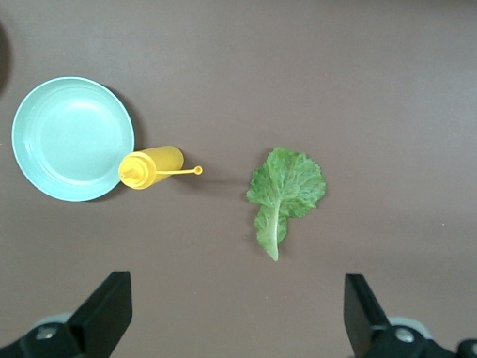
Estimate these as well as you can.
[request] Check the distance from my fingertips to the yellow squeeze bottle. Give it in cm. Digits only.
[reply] 31.7
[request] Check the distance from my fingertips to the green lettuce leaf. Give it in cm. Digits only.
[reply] 41.7
